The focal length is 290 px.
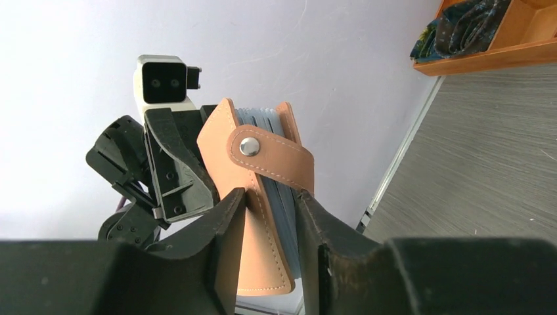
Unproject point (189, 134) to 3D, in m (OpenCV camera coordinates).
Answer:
(-0.079, -0.025, 0.264)

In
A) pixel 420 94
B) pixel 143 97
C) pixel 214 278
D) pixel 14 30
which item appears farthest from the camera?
pixel 420 94

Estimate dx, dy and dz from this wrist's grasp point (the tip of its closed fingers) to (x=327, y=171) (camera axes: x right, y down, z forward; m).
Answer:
(0.127, 0.007, 0.524)

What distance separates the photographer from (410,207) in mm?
524

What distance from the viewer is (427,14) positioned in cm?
58.9

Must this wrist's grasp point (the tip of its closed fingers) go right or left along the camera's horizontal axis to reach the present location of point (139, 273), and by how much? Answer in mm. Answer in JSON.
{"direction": "left", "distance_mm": 16}

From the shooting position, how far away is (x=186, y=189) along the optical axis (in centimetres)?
22.7

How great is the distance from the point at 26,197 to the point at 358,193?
2.416 feet

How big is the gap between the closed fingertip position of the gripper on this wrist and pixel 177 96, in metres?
0.184

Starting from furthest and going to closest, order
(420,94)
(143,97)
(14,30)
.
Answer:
(420,94) > (14,30) > (143,97)

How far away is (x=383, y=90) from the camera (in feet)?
2.070

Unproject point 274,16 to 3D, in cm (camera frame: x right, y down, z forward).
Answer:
(-0.2, -28.3, 55.4)

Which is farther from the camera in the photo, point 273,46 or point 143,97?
point 273,46

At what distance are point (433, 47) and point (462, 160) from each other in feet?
0.773

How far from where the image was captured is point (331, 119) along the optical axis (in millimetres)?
636

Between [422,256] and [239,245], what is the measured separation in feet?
0.300

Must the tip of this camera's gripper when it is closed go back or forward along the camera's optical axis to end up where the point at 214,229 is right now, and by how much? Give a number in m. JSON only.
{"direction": "back", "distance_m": 0.059}

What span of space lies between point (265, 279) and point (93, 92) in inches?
22.49

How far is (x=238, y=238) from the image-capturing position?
0.116 m

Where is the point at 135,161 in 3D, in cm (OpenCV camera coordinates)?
(-15.5, 0.1, 31.4)

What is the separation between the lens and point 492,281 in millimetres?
31

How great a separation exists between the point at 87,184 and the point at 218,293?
64.8 cm

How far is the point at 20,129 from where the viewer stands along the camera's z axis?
0.547 meters

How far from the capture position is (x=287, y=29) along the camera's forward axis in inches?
22.23

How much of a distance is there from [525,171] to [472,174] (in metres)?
0.071

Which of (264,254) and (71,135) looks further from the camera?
(71,135)
